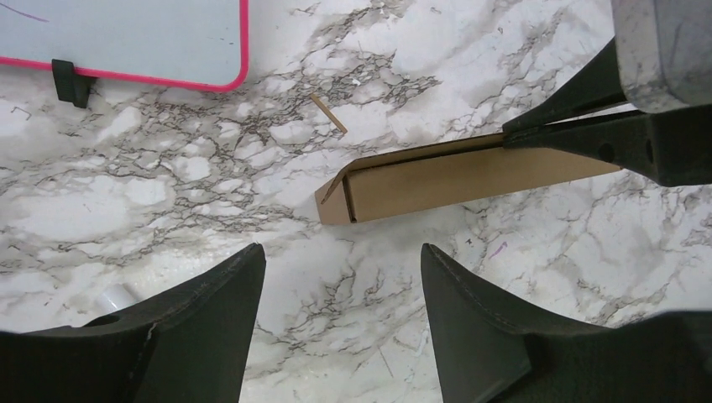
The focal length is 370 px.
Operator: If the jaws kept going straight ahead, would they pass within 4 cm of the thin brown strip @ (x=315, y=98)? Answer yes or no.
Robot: No.
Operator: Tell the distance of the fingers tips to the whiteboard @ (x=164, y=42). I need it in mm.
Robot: 239 mm.
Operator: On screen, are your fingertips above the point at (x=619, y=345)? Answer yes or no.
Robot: Yes.
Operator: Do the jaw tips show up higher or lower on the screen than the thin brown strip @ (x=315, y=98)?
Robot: Lower.
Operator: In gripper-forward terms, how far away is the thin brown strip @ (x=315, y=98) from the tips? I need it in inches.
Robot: 8.8 in.
